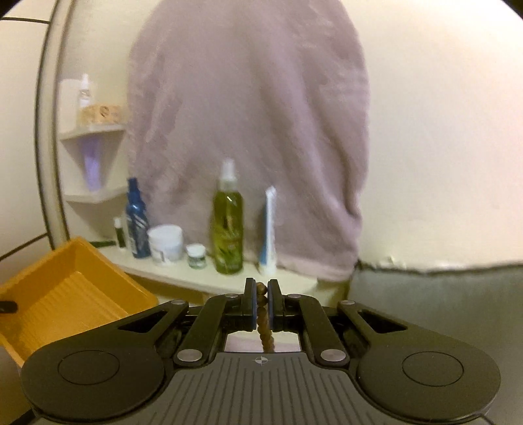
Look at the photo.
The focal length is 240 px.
pixel of the tray: (65, 294)
real length of the green oil bottle (inches): 7.1
pixel of the lilac towel: (248, 131)
